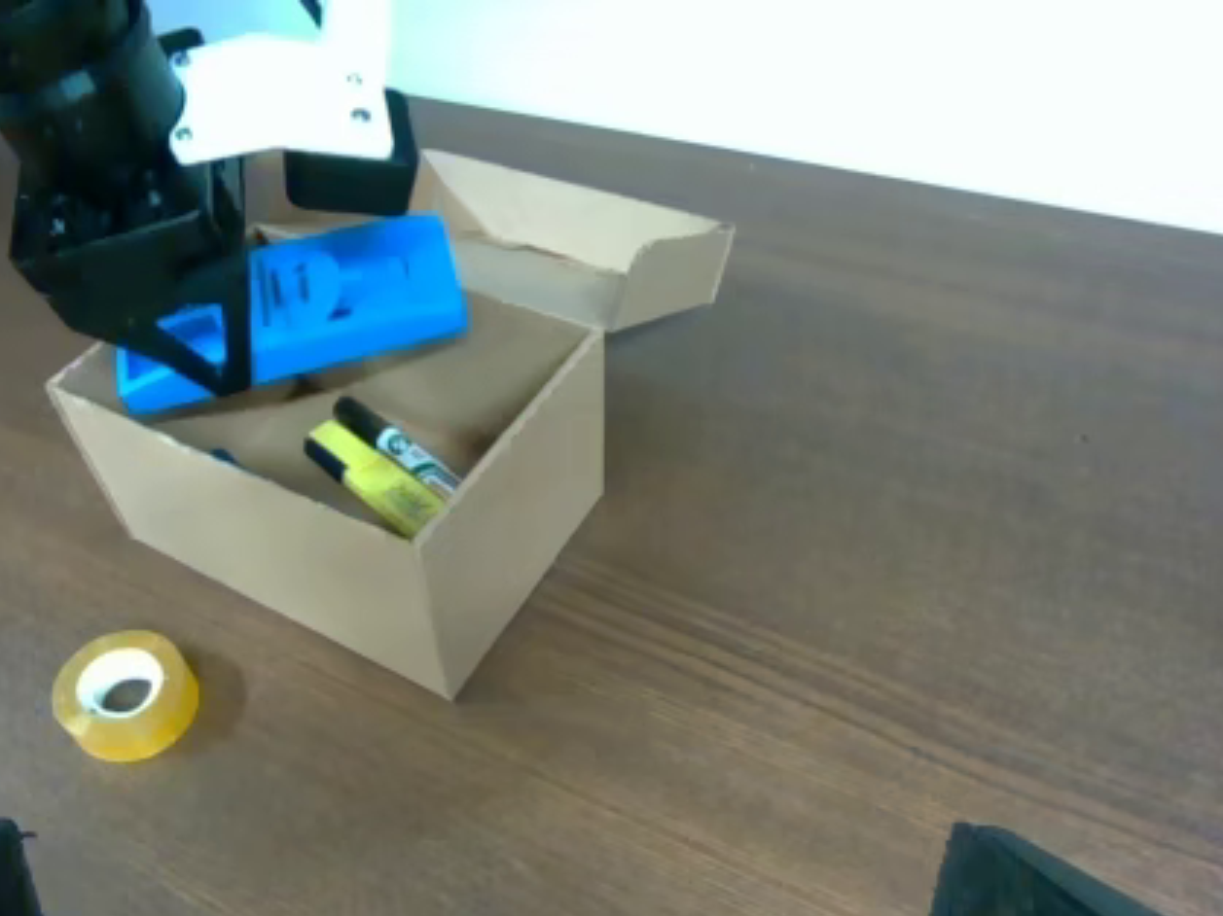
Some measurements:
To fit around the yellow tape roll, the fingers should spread 2.0 inches.
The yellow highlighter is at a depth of 18.4 inches.
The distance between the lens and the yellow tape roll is 15.0 inches.
